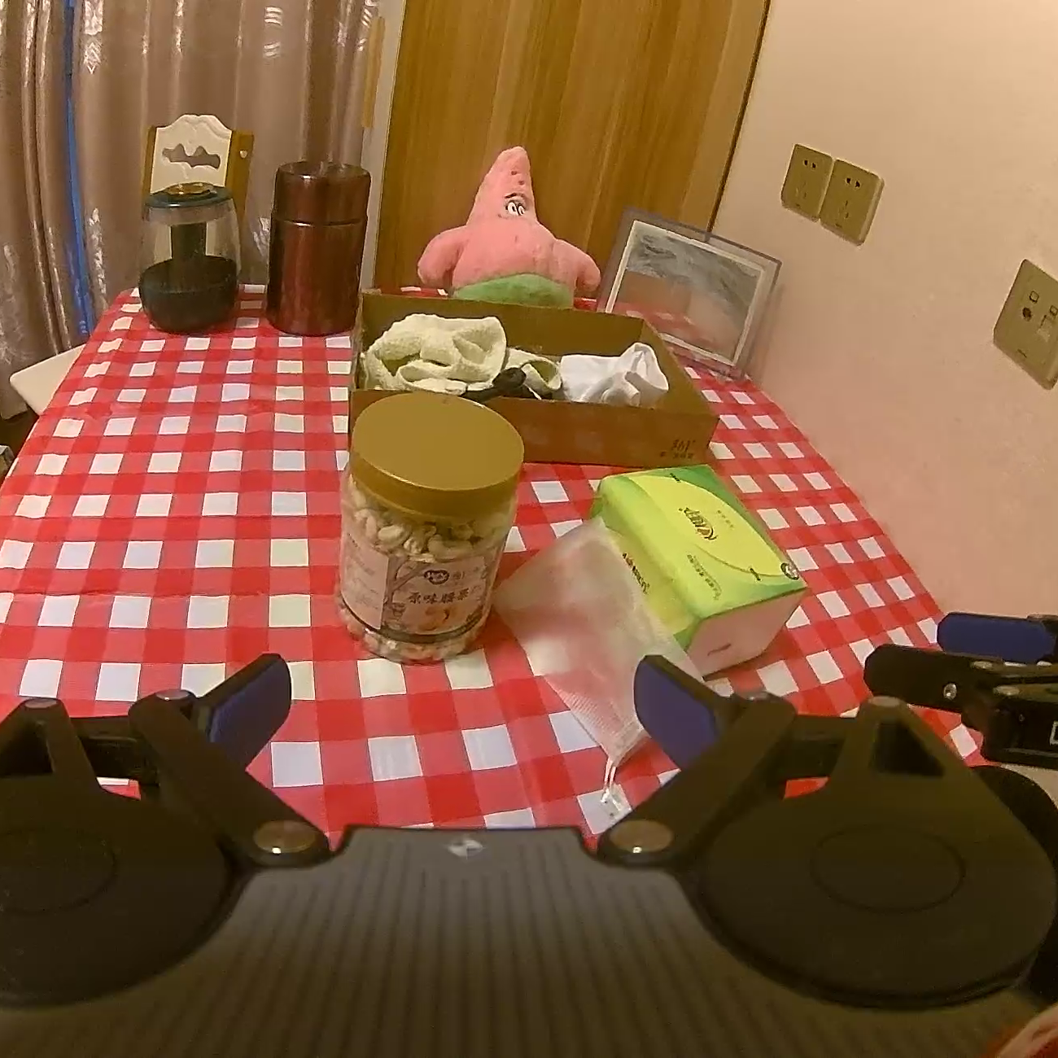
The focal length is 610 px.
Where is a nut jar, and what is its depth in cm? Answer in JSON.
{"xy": [426, 530], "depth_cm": 30.8}
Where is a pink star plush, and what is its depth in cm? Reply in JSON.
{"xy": [512, 237], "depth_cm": 66.2}
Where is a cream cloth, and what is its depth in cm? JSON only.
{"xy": [435, 349], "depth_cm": 51.1}
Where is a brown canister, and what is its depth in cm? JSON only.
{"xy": [316, 243], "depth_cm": 60.9}
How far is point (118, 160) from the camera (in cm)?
122.3
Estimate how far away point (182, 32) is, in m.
1.015
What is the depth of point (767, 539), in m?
0.374
